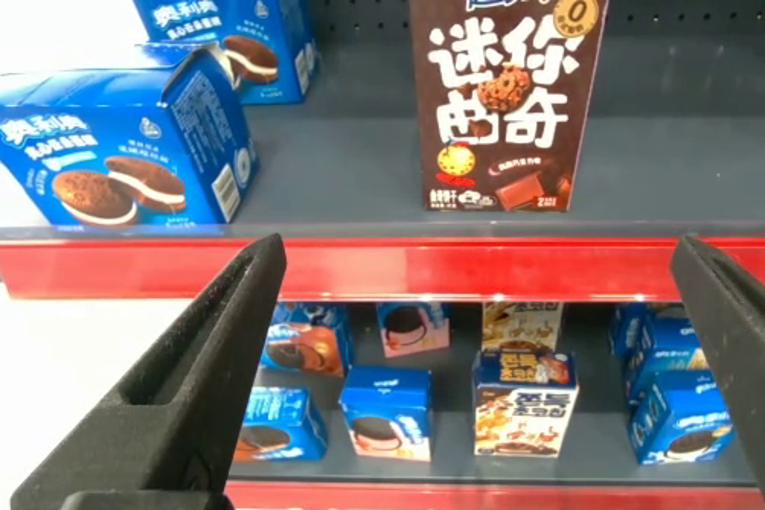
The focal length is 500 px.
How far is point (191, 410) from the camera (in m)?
0.077
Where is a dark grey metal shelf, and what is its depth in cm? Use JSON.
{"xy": [339, 192], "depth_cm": 32.5}
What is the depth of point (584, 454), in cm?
60.1
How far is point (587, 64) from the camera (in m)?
0.242
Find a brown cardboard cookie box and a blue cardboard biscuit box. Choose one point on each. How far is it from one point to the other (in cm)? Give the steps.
Brown cardboard cookie box: pixel (508, 99), depth ≈ 25.8 cm
Blue cardboard biscuit box: pixel (112, 145), depth ≈ 25.6 cm
Difference across the image ≈ 20.8 cm
Depth difference = 25.8 - 25.6 = 0.2 cm
Total distance = sqrt(difference across the image^2 + depth difference^2) = sqrt(20.8^2 + 0.2^2) = 20.8 cm
